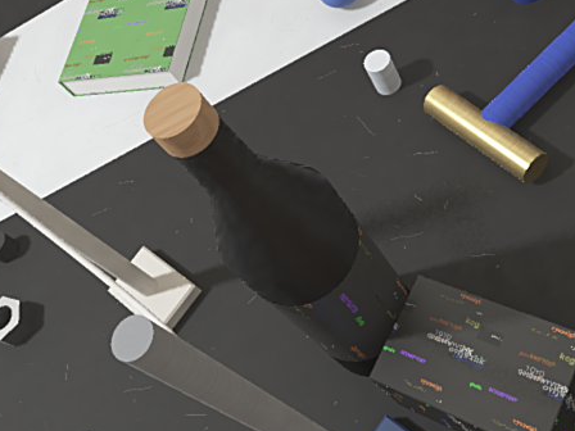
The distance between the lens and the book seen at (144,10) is 33 in.
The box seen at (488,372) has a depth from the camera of 19 in.
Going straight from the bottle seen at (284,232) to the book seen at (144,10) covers 20 in.
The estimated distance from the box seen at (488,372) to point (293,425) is 7 in.
